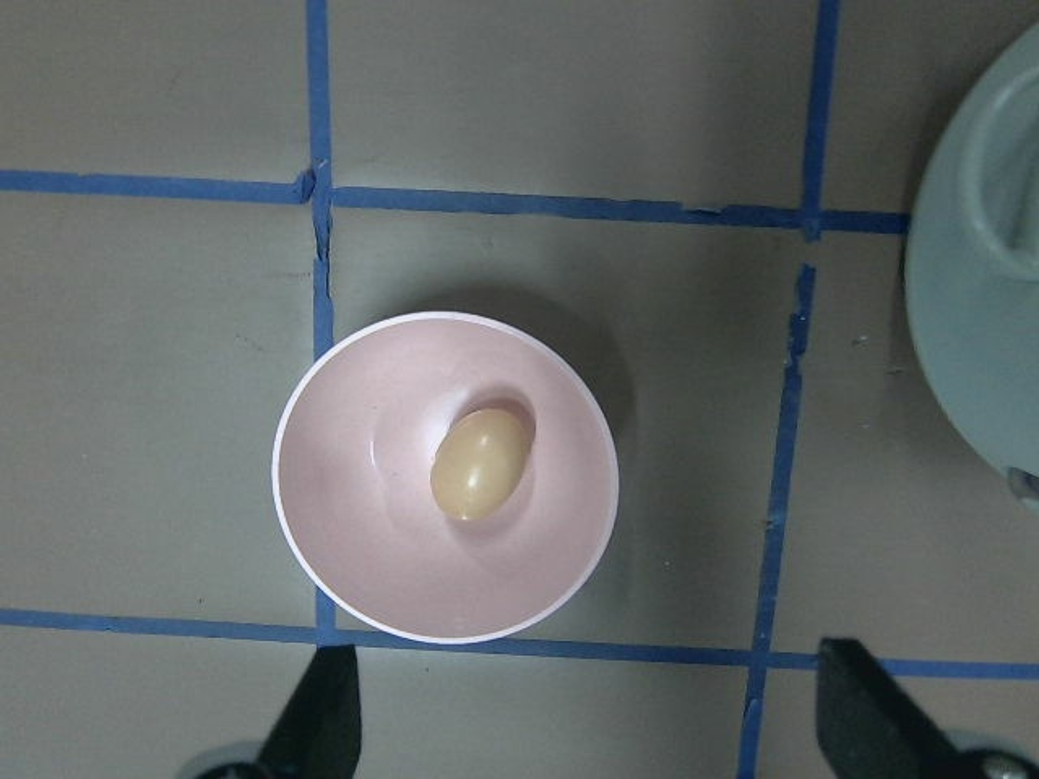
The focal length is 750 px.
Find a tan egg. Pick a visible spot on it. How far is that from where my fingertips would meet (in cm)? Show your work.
Where the fingertips would meet: pixel (582, 662), depth ≈ 16.0 cm
Tan egg: pixel (481, 455), depth ≈ 35.8 cm
Forward = object depth - fingertip depth = 35.8 - 16.0 = 19.8 cm
Right of the fingertips ≈ -3.3 cm
Down from the fingertips ≈ -2.8 cm
Distance = √(forward² + right² + down²) = √(19.8² + (-3.3)² + (-2.8)²) = 20.3 cm
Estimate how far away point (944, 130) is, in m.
0.36
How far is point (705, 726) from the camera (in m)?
0.43
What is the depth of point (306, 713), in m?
0.12
